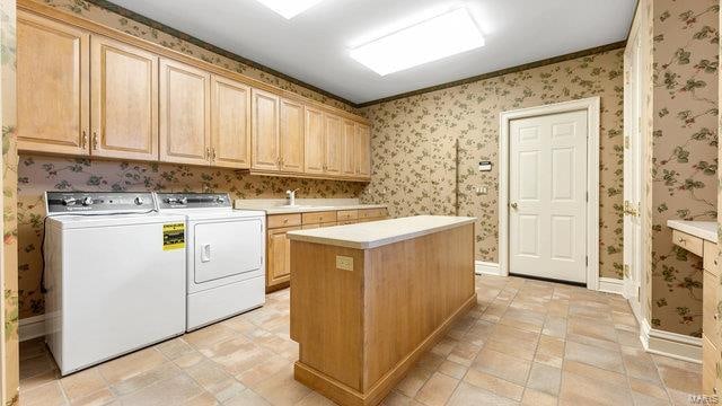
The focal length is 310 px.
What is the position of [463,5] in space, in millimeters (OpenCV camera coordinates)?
(833, -1615, 2490)

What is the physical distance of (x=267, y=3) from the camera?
232cm

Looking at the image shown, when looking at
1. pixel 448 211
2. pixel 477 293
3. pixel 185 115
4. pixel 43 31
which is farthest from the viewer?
pixel 448 211

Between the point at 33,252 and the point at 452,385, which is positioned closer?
the point at 452,385

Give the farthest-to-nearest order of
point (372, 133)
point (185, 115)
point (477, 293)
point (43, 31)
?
point (372, 133) → point (477, 293) → point (185, 115) → point (43, 31)

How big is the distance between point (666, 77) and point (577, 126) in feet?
5.01

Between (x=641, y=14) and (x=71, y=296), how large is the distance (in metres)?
4.39

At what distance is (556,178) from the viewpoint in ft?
11.7

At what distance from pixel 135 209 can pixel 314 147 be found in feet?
6.97

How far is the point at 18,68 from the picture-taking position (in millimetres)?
1907

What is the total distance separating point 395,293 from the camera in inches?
67.2

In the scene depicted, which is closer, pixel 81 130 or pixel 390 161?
pixel 81 130

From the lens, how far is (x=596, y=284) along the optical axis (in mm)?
3312

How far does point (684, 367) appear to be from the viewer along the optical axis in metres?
1.84

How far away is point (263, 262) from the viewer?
294 cm

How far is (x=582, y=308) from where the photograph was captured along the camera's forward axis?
278 centimetres

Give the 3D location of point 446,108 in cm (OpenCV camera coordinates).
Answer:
(121, -134, 433)

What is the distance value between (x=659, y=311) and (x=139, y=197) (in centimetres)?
397

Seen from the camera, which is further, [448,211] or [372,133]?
[372,133]

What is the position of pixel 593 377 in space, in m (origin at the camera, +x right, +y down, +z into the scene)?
(1.33, 1.00, 1.75)

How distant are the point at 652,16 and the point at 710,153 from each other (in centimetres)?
96

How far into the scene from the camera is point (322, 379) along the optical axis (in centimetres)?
162

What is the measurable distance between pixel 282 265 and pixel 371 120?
298 centimetres
